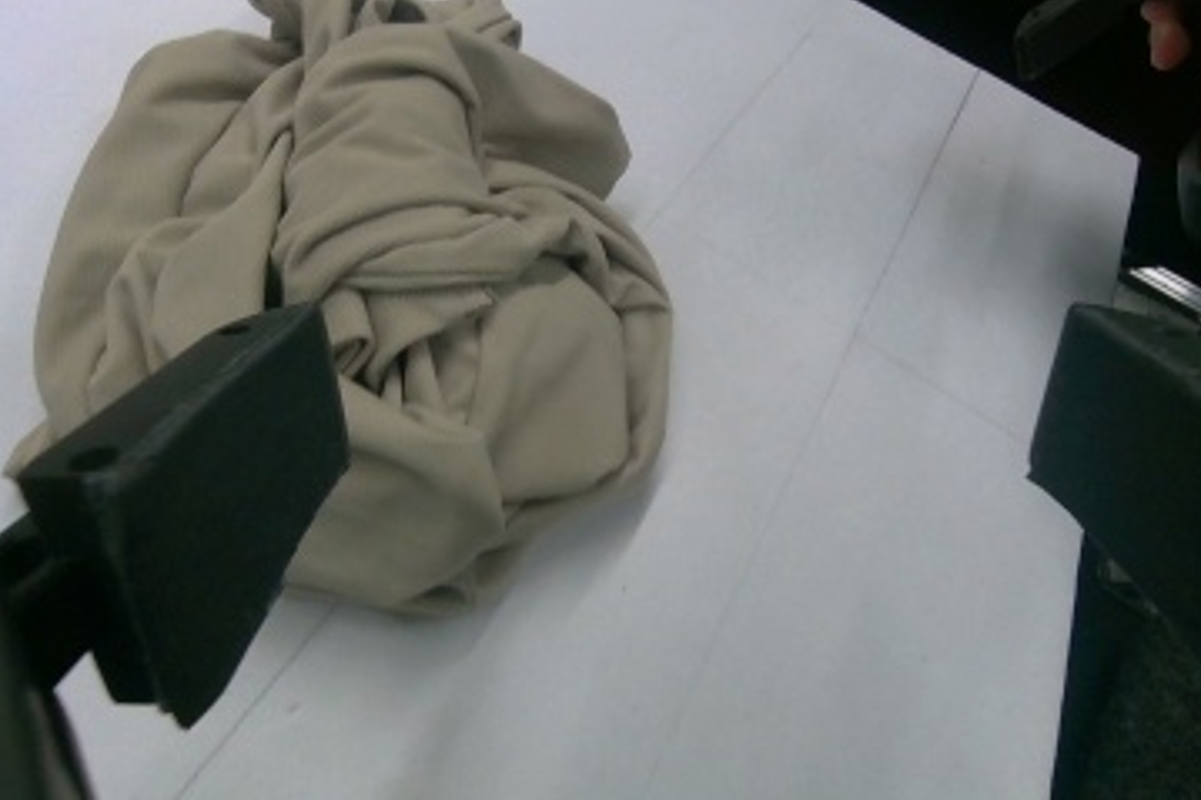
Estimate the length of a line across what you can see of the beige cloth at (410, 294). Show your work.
Real span ~ 17.1 cm
Edge pixels: (72, 200), (668, 366)
Span in the image = sqrt((668 - 72)**2 + (366 - 200)**2) = 619 px
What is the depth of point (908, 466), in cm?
26.3
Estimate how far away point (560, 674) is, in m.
0.19
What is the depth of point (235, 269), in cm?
16.9
